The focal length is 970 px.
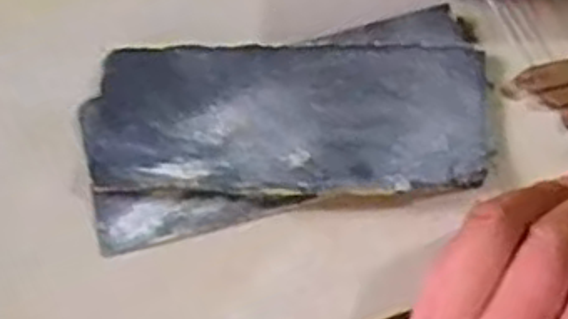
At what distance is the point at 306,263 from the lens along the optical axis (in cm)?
32.6

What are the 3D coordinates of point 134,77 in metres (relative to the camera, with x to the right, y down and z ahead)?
(-0.053, -0.029, 0.353)

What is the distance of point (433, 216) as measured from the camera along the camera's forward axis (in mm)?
326

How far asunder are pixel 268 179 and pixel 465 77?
78mm

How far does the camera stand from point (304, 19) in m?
0.358

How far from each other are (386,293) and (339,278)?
16 mm

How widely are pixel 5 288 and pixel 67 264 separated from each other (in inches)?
0.85

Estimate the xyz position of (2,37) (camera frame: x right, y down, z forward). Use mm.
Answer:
(-102, -44, 364)

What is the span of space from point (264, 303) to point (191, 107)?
7.4 centimetres

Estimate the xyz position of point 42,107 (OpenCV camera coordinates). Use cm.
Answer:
(-8.5, -1.8, 35.3)

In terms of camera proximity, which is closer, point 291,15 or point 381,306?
point 381,306

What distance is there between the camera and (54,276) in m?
0.332

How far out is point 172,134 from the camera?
34.0cm

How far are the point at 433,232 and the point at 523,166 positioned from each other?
3.9 cm

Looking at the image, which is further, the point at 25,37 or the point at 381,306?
the point at 25,37

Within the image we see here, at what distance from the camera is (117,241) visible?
1.101ft

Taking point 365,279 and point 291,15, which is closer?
point 365,279

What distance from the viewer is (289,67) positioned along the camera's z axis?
348 mm

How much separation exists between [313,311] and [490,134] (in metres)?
0.085

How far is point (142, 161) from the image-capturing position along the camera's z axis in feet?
1.099
